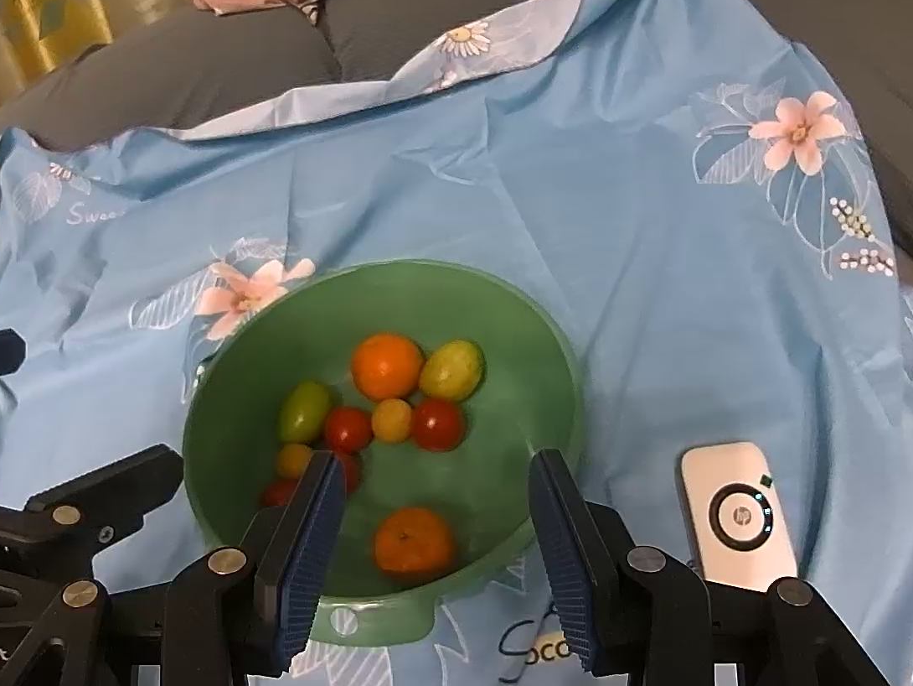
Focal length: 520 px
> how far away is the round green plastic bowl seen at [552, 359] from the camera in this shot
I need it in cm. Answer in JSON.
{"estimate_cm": 26.0}
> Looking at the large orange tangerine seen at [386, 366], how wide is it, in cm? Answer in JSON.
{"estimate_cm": 4.8}
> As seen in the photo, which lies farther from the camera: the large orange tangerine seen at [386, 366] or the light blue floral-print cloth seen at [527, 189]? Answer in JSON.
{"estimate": "light blue floral-print cloth"}
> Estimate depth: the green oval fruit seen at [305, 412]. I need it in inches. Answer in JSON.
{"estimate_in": 12.0}
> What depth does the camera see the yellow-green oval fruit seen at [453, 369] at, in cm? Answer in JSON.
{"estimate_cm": 30.9}
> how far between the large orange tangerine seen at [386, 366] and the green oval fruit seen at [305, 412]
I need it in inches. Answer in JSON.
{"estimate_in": 2.3}
